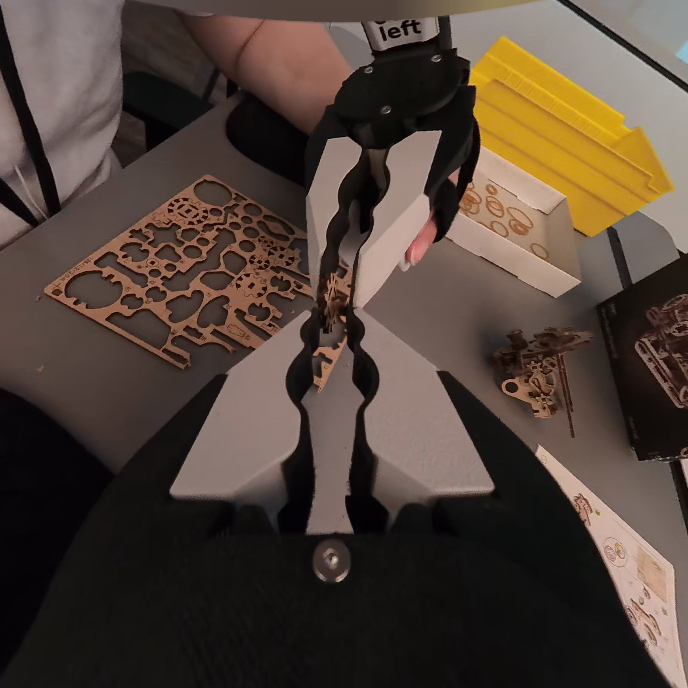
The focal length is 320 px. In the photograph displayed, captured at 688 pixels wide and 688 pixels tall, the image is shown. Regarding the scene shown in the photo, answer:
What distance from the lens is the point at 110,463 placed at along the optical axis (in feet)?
0.55

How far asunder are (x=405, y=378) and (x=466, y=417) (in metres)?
0.02

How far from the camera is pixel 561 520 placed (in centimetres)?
6.1

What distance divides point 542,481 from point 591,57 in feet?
9.99

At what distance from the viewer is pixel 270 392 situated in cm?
8.8

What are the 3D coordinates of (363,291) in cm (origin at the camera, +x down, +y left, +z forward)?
(-2.6, -0.9, 15.3)

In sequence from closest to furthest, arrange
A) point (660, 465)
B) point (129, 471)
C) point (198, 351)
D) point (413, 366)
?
point (129, 471) < point (413, 366) < point (198, 351) < point (660, 465)

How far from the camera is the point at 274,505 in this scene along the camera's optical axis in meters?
0.07

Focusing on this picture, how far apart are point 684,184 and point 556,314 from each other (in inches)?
124.96

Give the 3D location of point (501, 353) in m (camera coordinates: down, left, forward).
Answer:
(0.008, -0.144, 0.295)

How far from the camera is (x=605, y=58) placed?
77.86 inches

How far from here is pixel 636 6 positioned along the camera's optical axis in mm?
1834

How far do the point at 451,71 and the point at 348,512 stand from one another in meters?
0.26

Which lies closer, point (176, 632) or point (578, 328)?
point (176, 632)

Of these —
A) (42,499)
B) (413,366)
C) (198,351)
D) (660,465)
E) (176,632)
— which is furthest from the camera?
(660,465)

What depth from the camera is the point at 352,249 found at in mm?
209

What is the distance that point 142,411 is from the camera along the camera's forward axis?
184mm

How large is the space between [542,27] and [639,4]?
0.49 meters

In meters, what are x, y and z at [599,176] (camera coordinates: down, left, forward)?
(-0.228, -0.346, 0.434)

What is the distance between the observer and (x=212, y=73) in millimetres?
1142

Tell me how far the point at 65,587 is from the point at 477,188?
0.53 m

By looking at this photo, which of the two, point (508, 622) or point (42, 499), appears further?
point (42, 499)

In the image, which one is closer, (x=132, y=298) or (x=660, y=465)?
(x=132, y=298)
